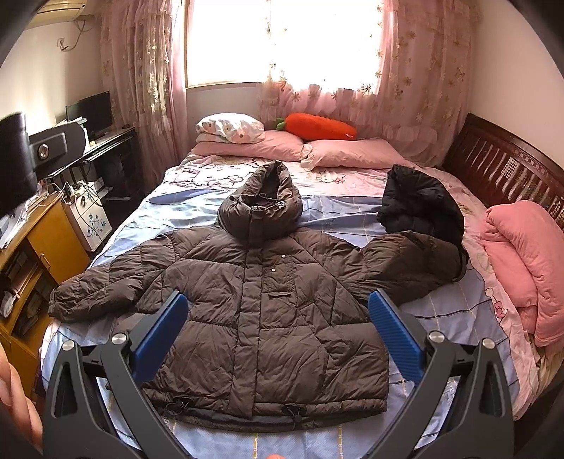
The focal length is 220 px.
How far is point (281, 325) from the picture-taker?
0.42 meters

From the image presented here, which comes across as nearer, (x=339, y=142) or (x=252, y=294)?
(x=252, y=294)

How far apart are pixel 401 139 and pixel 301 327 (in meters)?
1.53

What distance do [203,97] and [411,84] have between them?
1519mm

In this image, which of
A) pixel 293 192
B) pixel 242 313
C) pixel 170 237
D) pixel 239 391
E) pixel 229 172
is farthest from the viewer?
pixel 229 172

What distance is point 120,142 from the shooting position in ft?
3.99

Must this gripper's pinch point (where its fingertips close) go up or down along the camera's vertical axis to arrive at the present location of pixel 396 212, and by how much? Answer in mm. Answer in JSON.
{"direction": "up", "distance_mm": 92}

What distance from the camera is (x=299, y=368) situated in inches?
13.46

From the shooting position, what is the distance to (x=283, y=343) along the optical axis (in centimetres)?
38.9

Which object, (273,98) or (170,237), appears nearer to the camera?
(170,237)

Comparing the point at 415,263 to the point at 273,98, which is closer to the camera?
the point at 415,263

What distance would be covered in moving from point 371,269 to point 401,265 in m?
0.09

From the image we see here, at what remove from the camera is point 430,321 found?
0.43 metres

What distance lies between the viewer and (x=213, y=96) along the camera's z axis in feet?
4.25

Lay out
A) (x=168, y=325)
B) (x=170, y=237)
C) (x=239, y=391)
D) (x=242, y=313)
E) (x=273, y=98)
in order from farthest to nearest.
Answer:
(x=273, y=98)
(x=170, y=237)
(x=242, y=313)
(x=239, y=391)
(x=168, y=325)

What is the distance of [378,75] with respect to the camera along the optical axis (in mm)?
1092

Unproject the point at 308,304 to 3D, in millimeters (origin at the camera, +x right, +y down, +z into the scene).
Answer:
(66, 169, 464)

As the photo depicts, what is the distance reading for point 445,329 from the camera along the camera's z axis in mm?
399

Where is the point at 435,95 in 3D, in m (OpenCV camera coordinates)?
(1.155, -0.989, 1.043)

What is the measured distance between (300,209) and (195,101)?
1278mm

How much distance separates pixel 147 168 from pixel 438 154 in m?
2.39

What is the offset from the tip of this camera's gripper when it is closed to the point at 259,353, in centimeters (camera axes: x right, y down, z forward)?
(-4.0, 20.5, 23.9)

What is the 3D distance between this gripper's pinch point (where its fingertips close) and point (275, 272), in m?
0.41

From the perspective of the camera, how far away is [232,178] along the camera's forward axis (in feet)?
3.15

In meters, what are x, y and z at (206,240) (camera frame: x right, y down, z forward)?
(-0.203, 0.032, 0.576)

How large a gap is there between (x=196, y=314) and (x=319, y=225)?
47.9 centimetres

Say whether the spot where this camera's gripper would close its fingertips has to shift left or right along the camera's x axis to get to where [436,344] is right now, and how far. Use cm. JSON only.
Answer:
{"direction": "right", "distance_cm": 6.2}
